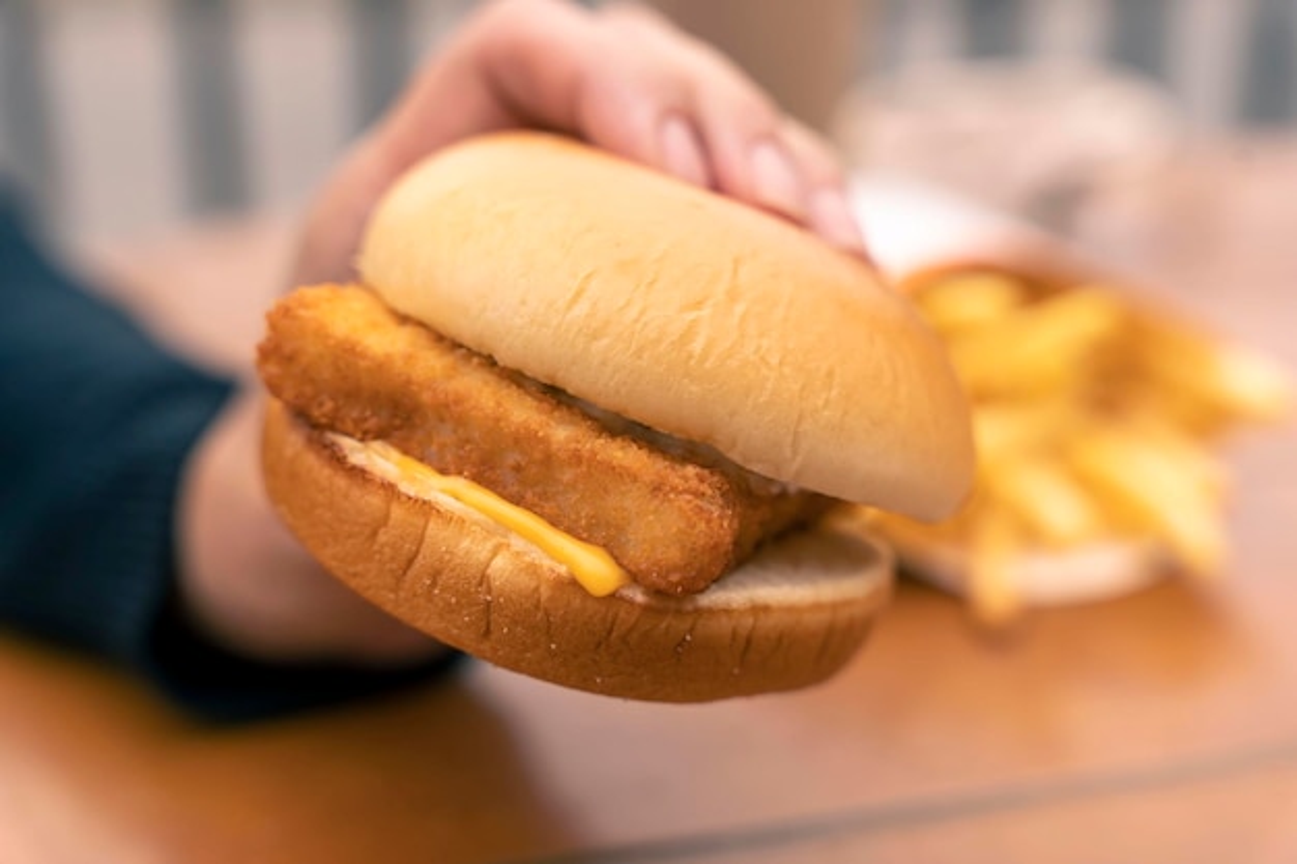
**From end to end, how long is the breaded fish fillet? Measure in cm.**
About 7.8 cm.

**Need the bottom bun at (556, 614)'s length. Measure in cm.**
About 8.8 cm.

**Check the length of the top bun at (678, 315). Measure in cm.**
About 9.2 cm.

